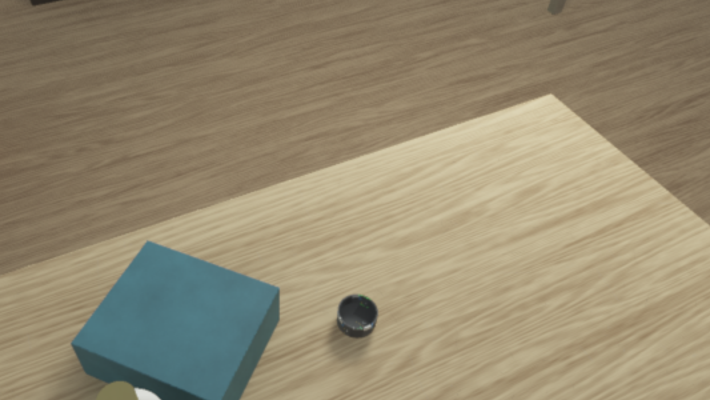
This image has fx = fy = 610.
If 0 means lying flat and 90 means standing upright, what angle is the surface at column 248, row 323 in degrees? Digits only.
0
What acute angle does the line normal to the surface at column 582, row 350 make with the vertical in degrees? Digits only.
0
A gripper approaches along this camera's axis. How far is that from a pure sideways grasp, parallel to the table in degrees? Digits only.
47
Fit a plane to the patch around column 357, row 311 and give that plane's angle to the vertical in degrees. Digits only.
89
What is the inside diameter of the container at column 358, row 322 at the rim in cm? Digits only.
4
